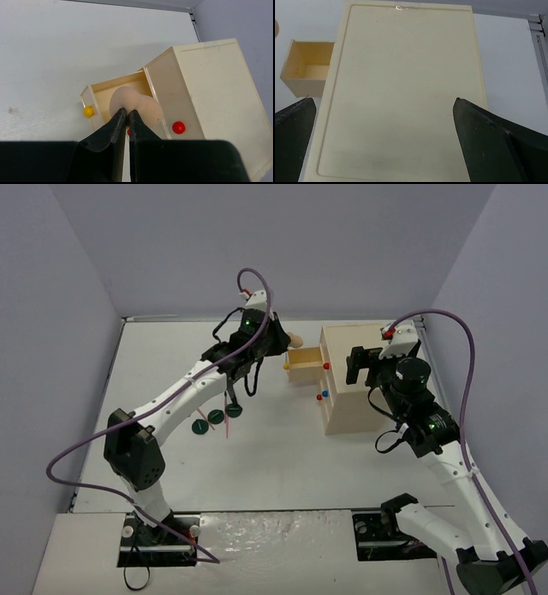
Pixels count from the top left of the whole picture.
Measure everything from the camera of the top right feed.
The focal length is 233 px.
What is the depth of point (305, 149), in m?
0.133
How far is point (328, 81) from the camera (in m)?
0.246
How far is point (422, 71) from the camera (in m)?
0.250
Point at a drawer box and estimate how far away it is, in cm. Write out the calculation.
Location: (307, 85)
Edges: (298, 97), (311, 42)
Size in the image = √((311 - 298)² + (97 - 42)²) = 57 px
Physical size ≈ 9.6 cm
Depth = focal length × physical size / size in the image = 233 × 9.6 / 57 = 39.2 cm
